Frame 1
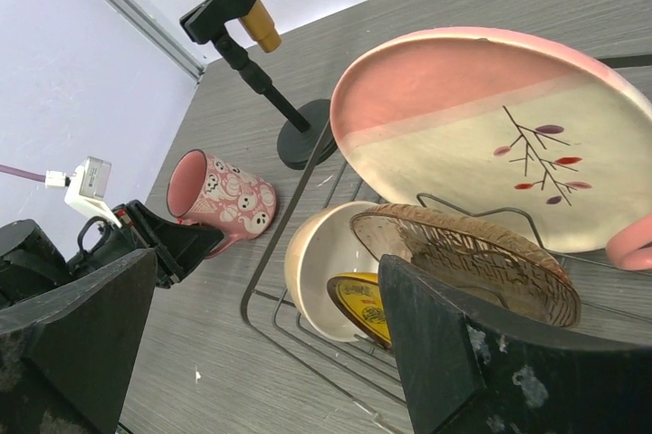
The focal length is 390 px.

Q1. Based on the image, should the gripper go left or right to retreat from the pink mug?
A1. right

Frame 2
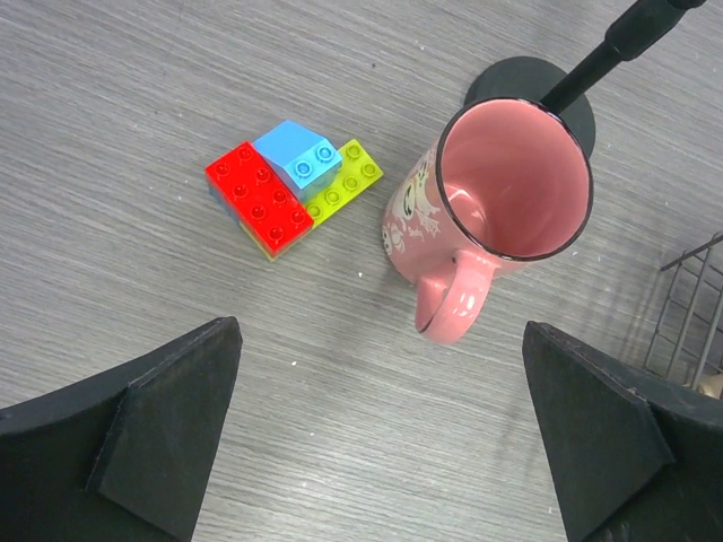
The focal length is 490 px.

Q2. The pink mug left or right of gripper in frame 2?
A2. right

